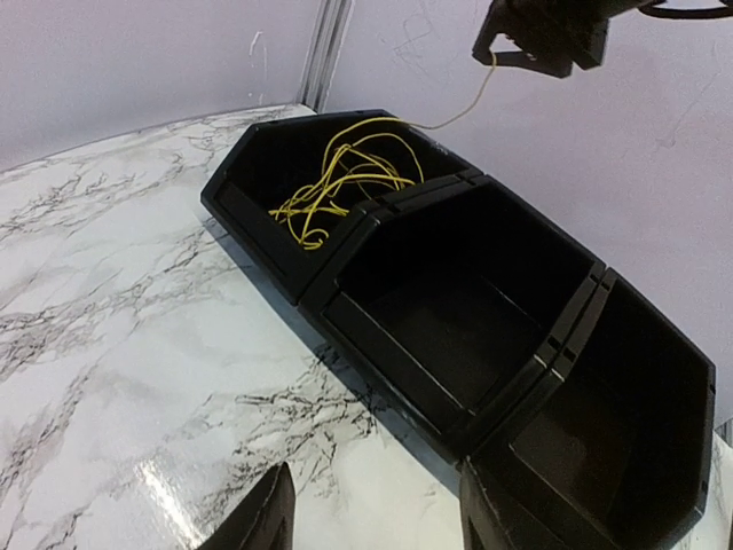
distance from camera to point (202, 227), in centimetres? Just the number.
27.7
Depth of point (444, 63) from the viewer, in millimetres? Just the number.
403
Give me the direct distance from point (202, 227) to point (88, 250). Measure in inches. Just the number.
3.6
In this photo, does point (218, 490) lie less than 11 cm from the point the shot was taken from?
No.
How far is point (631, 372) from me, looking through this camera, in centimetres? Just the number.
25.2
